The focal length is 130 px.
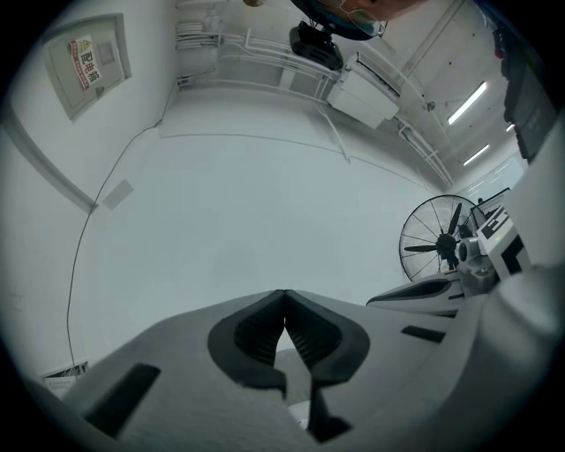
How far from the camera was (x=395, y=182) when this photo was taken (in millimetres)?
1439

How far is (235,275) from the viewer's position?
1.881ft

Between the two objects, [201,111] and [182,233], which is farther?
[201,111]

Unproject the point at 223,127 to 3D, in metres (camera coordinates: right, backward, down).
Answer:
(-0.507, -0.929, -0.830)

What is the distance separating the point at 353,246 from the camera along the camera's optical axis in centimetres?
82.6

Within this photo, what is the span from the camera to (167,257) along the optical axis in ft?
1.66

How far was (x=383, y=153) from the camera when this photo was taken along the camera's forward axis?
173.7cm

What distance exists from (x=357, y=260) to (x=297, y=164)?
2.676ft

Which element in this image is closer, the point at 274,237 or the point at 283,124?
the point at 274,237

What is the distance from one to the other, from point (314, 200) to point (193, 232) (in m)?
0.74

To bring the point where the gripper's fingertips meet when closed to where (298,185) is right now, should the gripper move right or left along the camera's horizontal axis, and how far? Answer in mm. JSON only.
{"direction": "right", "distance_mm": 97}

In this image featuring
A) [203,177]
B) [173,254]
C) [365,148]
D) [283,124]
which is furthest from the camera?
[365,148]

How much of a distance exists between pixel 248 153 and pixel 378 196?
1.25 meters

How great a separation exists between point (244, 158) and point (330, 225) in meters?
0.74

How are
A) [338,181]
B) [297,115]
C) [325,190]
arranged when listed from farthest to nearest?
1. [297,115]
2. [338,181]
3. [325,190]

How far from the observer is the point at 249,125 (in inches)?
40.08

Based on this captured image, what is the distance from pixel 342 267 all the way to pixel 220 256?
0.69 m

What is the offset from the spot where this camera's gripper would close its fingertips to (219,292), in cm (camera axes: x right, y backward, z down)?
(-29.4, -41.4, 25.0)

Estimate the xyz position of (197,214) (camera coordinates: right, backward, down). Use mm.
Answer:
(-450, -624, -52)

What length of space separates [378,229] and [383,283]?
430 millimetres

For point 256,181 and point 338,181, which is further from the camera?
point 338,181

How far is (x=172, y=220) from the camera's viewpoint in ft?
1.88

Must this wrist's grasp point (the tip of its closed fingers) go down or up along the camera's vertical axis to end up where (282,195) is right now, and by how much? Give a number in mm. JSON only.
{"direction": "up", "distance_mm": 237}

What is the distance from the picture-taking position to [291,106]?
1426 millimetres

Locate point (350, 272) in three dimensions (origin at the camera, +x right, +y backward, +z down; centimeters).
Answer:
(41.0, -74.6, 29.4)

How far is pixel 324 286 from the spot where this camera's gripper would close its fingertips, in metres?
0.66

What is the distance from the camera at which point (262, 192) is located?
30.81 inches
